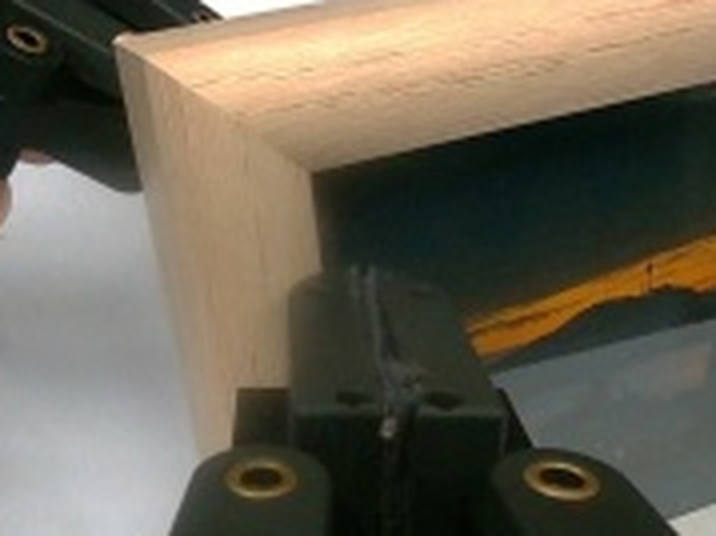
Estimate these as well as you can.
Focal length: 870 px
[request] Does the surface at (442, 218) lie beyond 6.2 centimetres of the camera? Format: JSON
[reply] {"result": true}
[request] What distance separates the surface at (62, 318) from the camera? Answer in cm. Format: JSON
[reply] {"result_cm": 22.3}
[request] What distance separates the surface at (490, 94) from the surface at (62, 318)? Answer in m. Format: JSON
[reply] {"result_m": 0.149}
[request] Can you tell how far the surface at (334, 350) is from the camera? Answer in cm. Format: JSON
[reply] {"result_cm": 8.5}
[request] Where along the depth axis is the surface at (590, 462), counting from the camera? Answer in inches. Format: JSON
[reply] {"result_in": 3.0}
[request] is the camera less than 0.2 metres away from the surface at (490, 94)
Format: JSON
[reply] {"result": true}
